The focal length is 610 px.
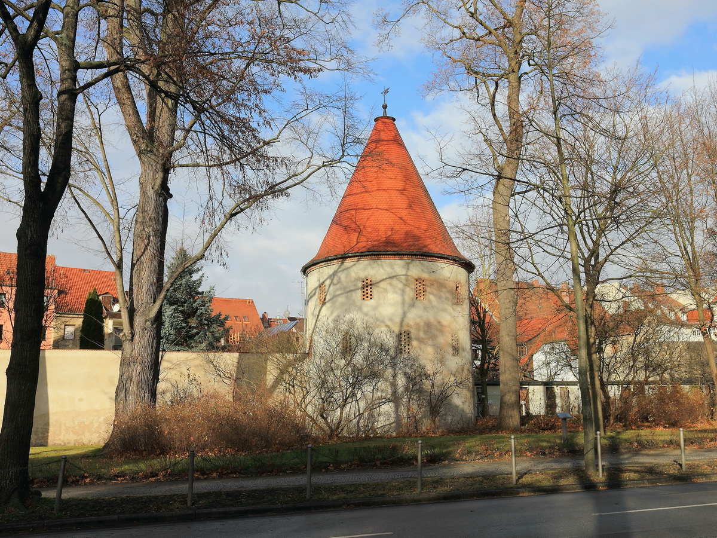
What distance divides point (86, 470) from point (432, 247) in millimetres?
14410

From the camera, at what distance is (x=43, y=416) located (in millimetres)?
20203

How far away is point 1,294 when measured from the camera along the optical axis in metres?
37.5

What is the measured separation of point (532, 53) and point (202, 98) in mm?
9442

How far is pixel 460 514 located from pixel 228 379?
1491 cm

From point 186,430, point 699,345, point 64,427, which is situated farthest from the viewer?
point 699,345

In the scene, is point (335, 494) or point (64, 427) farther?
point (64, 427)

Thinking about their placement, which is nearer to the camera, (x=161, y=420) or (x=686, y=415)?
(x=161, y=420)

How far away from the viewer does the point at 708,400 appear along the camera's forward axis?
1097 inches

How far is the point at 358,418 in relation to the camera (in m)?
20.7

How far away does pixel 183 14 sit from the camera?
9.16 meters

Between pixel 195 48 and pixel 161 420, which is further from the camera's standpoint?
pixel 161 420

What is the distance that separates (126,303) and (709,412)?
24.2 meters

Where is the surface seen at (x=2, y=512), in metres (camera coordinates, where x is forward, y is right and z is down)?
(7.88, -4.63, 3.16)

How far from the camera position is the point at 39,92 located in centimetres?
877

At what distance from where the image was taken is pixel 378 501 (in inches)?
373

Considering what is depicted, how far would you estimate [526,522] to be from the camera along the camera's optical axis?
762cm

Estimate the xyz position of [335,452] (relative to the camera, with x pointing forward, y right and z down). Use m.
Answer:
(13.80, -0.52, 4.16)

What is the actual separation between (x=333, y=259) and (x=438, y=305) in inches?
171

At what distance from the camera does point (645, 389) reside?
2442cm

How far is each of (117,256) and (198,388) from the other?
676 cm

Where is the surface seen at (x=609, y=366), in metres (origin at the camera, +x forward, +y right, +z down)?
(25.69, 10.61, 4.11)

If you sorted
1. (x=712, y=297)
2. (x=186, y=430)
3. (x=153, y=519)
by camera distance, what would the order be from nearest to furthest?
(x=153, y=519)
(x=186, y=430)
(x=712, y=297)
